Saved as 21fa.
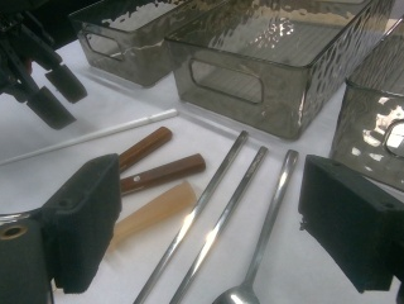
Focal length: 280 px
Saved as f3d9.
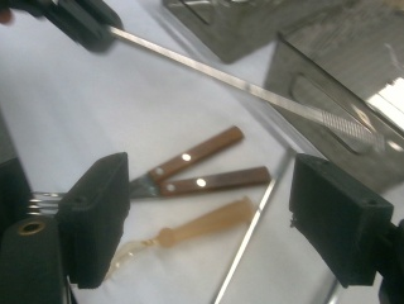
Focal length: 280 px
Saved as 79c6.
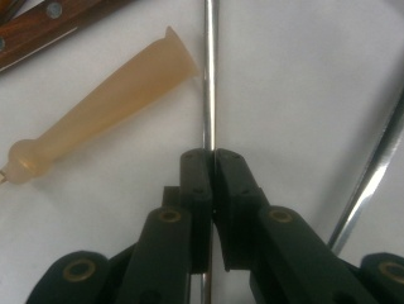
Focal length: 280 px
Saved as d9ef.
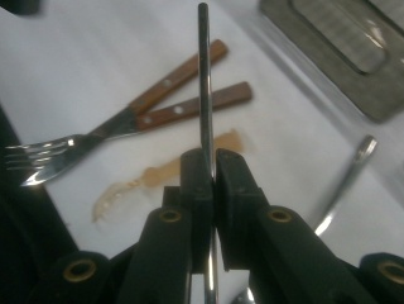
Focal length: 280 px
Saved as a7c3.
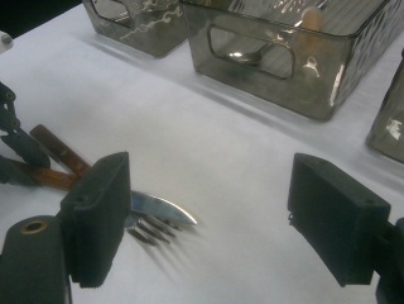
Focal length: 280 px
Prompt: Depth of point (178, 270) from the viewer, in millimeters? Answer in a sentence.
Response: The camera depth at point (178, 270) is 173 mm.

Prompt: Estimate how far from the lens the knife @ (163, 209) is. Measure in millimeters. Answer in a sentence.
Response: By my estimate, the knife @ (163, 209) is 199 mm from the camera.

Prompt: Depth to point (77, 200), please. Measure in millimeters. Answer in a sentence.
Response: The distance between the camera and point (77, 200) comes out to 67 mm.

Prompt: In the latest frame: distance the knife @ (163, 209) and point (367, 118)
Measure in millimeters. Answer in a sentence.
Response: The actual distance between the knife @ (163, 209) and point (367, 118) is close to 180 mm.

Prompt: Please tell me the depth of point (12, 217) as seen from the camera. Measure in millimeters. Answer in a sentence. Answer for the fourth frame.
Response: The z-distance from the camera to point (12, 217) is 255 mm.

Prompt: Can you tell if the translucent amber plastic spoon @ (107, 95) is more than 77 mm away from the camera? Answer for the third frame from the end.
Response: Yes

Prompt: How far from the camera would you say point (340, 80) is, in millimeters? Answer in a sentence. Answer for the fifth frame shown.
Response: The distance between the camera and point (340, 80) comes out to 200 mm.

